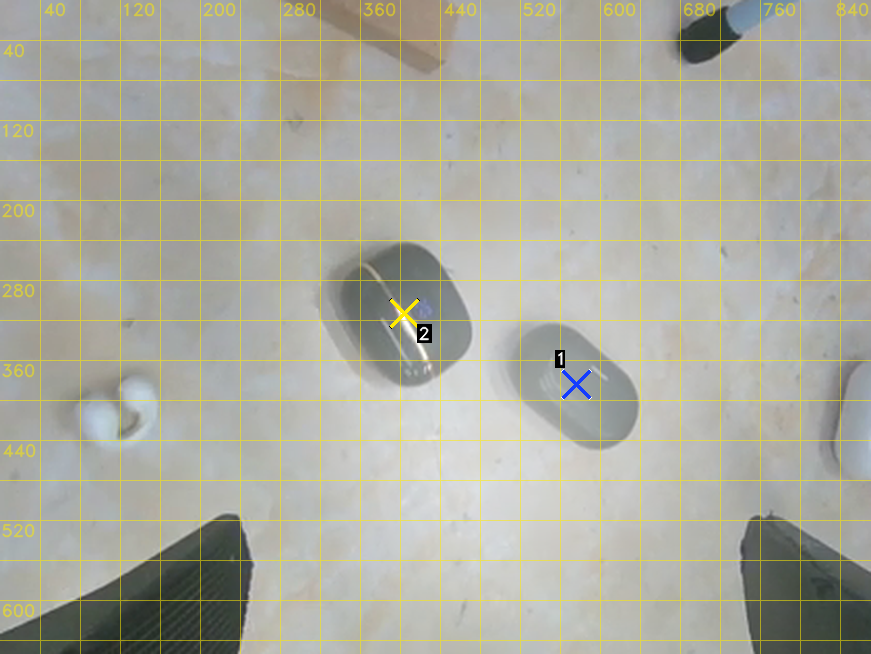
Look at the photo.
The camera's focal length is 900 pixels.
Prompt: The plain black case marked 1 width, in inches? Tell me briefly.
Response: 1.5 inches, roughly.

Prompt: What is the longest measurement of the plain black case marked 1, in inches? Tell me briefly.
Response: Around 2.6 inches, longest side.

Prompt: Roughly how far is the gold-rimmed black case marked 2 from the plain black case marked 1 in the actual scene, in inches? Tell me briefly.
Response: That's roughly 3.3 inches.

